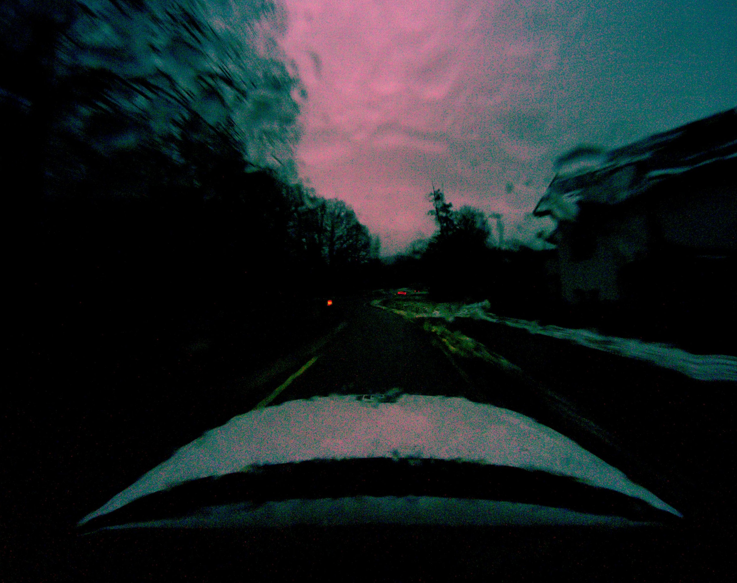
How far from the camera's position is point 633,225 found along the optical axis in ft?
41.4

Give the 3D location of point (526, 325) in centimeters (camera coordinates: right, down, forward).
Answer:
(600, 137, 1083)

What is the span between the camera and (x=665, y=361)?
523 centimetres

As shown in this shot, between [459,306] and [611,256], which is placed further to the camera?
[459,306]

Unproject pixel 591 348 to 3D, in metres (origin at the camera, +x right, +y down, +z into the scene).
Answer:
(5.21, 1.38, 6.59)

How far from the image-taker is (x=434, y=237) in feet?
114

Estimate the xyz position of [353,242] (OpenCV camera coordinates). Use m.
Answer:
(-5.41, -12.54, 73.36)

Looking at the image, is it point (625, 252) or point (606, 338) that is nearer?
point (606, 338)

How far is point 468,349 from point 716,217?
44.6 feet

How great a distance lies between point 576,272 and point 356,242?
60.6 m

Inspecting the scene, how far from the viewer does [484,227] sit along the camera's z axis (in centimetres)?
3651

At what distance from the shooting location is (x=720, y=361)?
16.5 feet

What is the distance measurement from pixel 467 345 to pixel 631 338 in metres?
4.53

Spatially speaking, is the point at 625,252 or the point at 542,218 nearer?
the point at 625,252

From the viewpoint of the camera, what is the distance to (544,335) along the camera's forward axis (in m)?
8.94

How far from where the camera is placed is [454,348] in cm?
753

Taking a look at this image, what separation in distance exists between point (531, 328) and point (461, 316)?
589 cm

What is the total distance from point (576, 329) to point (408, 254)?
39111 millimetres

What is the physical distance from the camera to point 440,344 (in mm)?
8155

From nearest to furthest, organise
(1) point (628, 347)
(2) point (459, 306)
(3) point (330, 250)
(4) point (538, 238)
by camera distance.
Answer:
(1) point (628, 347), (4) point (538, 238), (2) point (459, 306), (3) point (330, 250)

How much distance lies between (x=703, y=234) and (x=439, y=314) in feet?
41.5

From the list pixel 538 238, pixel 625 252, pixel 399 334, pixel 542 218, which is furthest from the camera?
pixel 538 238

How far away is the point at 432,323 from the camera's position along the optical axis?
13443mm
